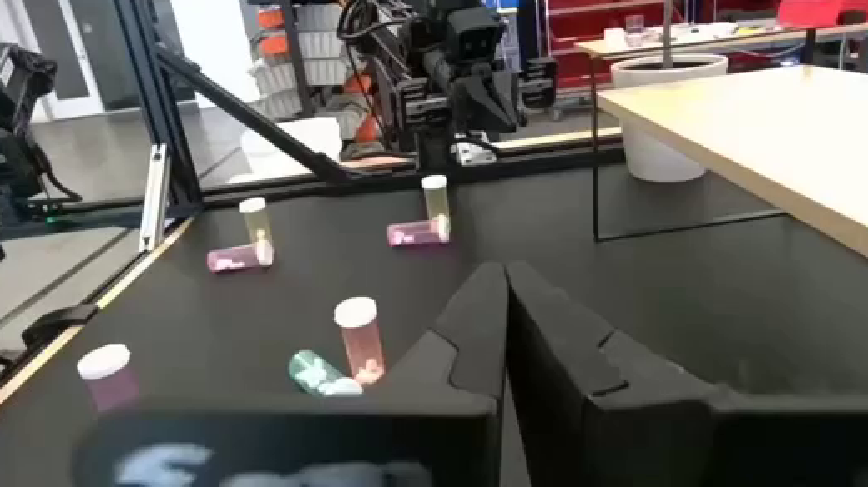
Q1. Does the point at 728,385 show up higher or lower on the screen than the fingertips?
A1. In the photo, the point at 728,385 appears lower than the fingertips.

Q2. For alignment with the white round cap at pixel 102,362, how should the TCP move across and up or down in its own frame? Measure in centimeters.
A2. It's 22.3cm left and 15.9cm down.

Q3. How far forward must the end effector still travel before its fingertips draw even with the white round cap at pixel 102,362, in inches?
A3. Roughly 6.8in ahead of the tips.

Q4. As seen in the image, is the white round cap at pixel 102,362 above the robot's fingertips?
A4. No.

